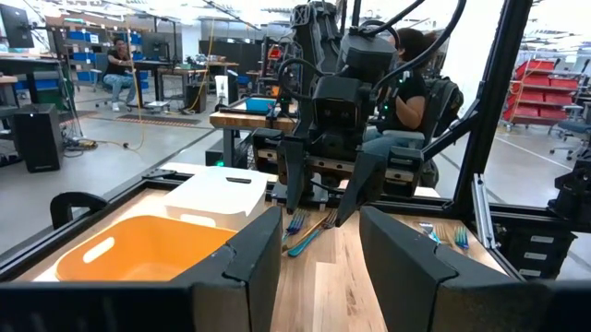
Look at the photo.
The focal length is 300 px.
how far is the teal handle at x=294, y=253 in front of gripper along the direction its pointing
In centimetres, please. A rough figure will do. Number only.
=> 33
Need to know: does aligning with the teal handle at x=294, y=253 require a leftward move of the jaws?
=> Yep
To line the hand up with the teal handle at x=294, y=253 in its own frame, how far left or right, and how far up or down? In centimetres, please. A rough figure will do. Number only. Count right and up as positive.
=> -2, -25
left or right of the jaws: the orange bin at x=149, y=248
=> left
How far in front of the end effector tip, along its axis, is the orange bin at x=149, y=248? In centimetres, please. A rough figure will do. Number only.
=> 28
